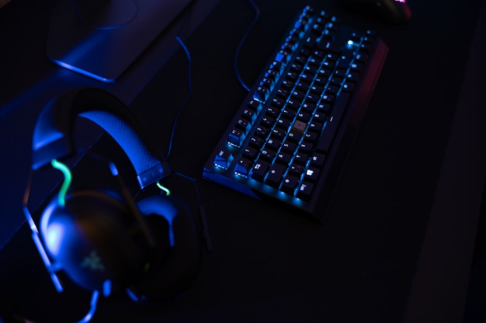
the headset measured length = 226 millimeters
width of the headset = 153 millimeters
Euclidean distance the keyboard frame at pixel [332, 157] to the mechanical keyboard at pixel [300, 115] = 74 millimeters
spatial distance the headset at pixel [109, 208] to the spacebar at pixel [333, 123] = 377 millimeters
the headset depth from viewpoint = 634 millimeters
